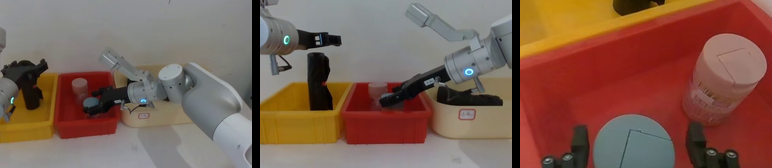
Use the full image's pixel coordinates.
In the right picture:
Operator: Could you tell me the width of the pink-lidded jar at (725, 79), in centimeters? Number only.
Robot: 4.8
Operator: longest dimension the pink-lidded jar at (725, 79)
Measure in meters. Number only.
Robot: 0.085
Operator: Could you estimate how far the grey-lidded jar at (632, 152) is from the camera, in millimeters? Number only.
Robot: 157
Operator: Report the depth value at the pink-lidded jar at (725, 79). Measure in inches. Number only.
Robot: 7.6
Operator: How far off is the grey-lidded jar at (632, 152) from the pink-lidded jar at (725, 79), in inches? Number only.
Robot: 3.4
